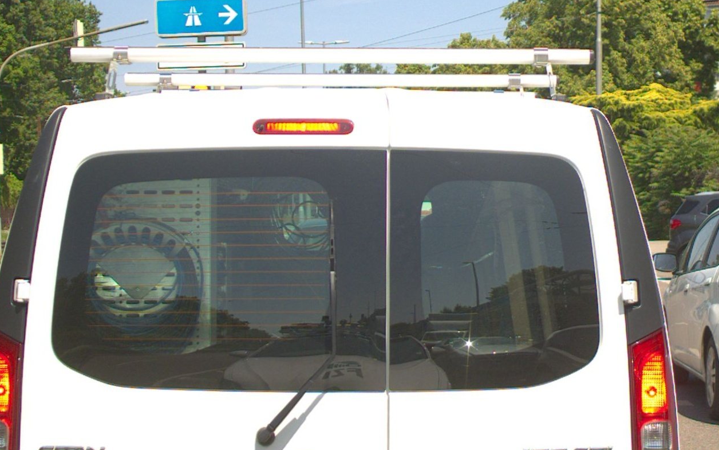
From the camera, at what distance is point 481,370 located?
4.45m

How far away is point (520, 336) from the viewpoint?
4835mm

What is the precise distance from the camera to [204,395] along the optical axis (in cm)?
441

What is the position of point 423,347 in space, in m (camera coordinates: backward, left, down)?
(-4.37, -0.14, 0.27)

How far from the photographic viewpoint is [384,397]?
440 centimetres

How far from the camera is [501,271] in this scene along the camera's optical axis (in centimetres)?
516

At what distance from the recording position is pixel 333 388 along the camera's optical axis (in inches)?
170

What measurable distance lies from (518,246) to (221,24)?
21811mm

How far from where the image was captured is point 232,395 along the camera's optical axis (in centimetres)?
437

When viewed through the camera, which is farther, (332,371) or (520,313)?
(520,313)

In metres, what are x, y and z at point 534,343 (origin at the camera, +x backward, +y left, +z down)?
(-4.78, -0.43, 0.29)

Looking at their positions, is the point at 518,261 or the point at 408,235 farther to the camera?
the point at 518,261

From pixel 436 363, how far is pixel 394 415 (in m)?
0.15

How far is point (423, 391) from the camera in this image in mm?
4340

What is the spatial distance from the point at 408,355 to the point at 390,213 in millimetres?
322

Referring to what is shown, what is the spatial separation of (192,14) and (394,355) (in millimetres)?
22290

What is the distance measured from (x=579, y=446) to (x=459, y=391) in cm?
30

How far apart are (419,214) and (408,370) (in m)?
0.36

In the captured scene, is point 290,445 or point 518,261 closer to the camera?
point 290,445

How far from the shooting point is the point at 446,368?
4416 mm

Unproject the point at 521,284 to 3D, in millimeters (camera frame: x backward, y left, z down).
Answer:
(-4819, -398, 146)
